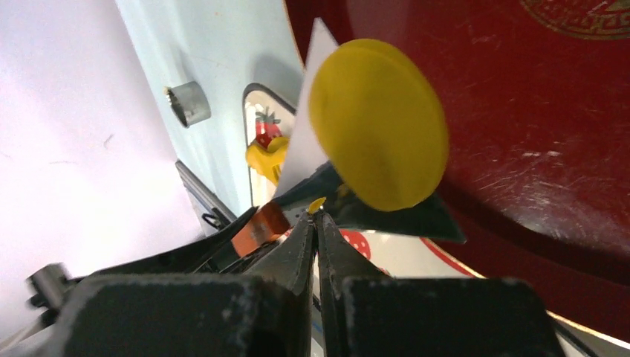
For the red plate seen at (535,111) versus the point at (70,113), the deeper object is the point at (70,113).
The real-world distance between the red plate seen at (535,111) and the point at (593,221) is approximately 2.1 inches.
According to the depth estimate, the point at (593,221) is 5.4 inches from the camera.
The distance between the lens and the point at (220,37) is 12.9 inches.
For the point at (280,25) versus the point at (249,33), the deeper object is the point at (249,33).
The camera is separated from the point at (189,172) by 30.5 inches.
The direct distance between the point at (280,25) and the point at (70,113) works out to 23.7 inches.
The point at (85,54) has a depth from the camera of 23.7 inches.
